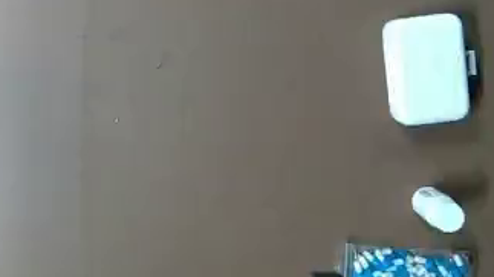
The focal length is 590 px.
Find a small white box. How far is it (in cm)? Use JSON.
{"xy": [427, 69], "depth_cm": 59.1}
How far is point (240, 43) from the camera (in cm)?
62.3
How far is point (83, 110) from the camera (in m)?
0.629
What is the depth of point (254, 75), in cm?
62.5
